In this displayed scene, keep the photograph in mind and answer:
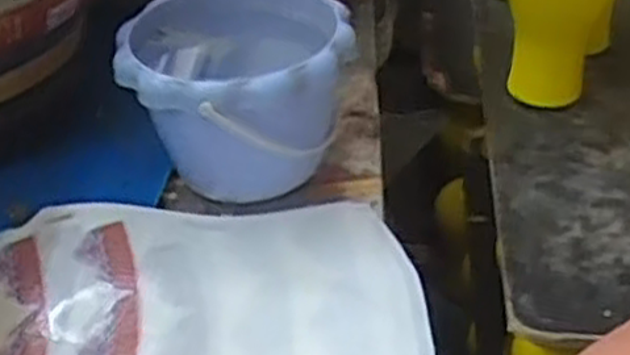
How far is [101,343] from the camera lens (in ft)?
1.82

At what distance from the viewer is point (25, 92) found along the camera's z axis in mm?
717

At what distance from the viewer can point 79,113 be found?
76.6cm

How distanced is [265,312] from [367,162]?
171 millimetres

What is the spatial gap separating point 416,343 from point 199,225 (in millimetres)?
176

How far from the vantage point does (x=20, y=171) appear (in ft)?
2.33

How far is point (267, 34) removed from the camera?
0.69m

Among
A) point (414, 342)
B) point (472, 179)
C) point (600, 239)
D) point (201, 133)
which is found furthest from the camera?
point (472, 179)

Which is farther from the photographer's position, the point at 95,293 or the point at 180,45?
the point at 180,45

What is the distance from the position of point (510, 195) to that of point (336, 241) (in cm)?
22.2

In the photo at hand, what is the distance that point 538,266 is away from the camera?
70.4cm

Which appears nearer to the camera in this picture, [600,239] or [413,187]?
[600,239]

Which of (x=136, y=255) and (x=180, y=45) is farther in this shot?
(x=180, y=45)

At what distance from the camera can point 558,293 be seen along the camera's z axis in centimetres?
67.8

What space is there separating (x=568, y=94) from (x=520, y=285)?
41.9cm

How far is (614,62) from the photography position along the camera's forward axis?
1006 millimetres

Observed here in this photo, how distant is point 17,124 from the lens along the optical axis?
712 mm

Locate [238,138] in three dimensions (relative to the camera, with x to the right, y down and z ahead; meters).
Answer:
(-0.048, -0.024, 0.588)

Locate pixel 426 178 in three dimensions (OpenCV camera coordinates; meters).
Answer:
(0.166, 0.001, 1.376)

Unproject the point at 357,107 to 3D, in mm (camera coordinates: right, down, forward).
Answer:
(36, -59, 784)

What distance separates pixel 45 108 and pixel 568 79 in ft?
1.84

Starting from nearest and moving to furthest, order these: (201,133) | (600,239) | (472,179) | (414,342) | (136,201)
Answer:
(414,342) < (201,133) < (136,201) < (600,239) < (472,179)

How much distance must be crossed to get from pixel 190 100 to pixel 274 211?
112mm
